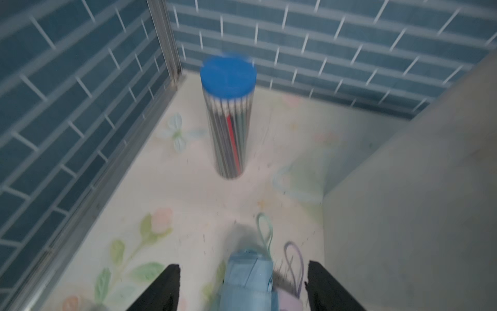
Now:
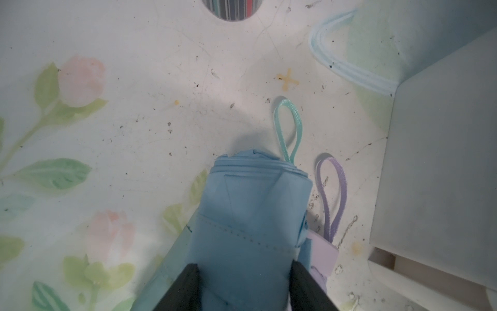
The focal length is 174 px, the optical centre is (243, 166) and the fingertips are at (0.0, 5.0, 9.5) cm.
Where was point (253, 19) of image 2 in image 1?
[241, 176]
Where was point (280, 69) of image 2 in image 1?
[258, 198]
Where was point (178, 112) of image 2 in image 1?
[208, 229]
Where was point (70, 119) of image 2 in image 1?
[155, 240]
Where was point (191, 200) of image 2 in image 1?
[217, 279]
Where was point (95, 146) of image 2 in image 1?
[167, 253]
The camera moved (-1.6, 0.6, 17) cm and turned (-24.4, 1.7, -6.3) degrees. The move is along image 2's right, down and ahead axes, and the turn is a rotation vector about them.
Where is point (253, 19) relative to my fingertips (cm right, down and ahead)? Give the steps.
Match in image 1: (241, 176)
Lens distortion: small, but non-square pixels can throw off triangulation
Depth ≈ 18.2 cm
Right of the camera ≈ 1.1 cm
Down from the camera ≈ -14.4 cm
From the fingertips = (right, down, depth) - fingertips = (1.1, -14.4, 18.2) - (0.0, 5.0, 9.5) = (1.1, -19.4, 8.7) cm
Between the fingers? no
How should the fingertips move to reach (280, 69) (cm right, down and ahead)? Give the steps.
Match in image 1: (258, 198)
Lens distortion: small, but non-square pixels can throw off triangulation
Depth ≈ 18.1 cm
Right of the camera ≈ 3.9 cm
Down from the camera ≈ -9.4 cm
From the fingertips = (right, down, depth) - fingertips = (3.9, -9.4, 18.1) - (0.0, 5.0, 9.5) = (3.9, -14.4, 8.6) cm
Between the fingers? no
